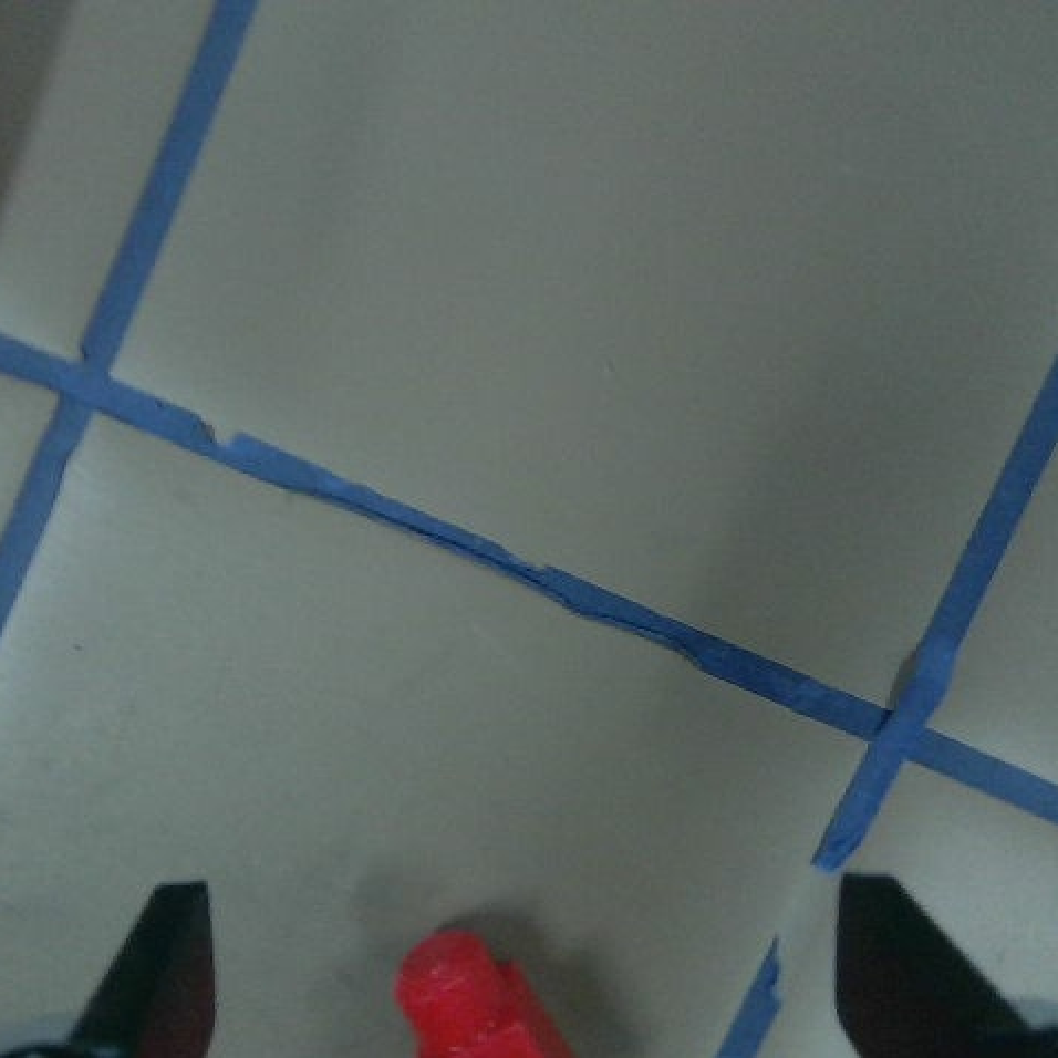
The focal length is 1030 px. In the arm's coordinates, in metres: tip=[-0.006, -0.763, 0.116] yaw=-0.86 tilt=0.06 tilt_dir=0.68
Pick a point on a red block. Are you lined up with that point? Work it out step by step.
Red block: pixel (470, 1005)
Going straight down, the gripper lands at: (491, 733)
Error right in the picture ≈ -0.007 m
Error up in the picture ≈ -0.064 m
Picture right, in the arm's axes = (cos(yaw), sin(yaw)) = (cos(-0.86), sin(-0.86)) = (0.652, -0.758)
Picture up, in the arm's axes = (-sin(yaw), cos(yaw)) = (0.758, 0.652)
Move = error right × picture right + error up × picture up = -0.007 × (0.652, -0.758) + (-0.064) × (0.758, 0.652) = (-0.053, -0.036) m
Goal = tip + move = (-0.006, -0.763) + (-0.053, -0.036) = (-0.059, -0.799) m
Length of the move = √((-0.053)² + (-0.036)²) = 0.064 m
Lined up (within 0.02 m)? 0.064 ≥ 0.02, so no
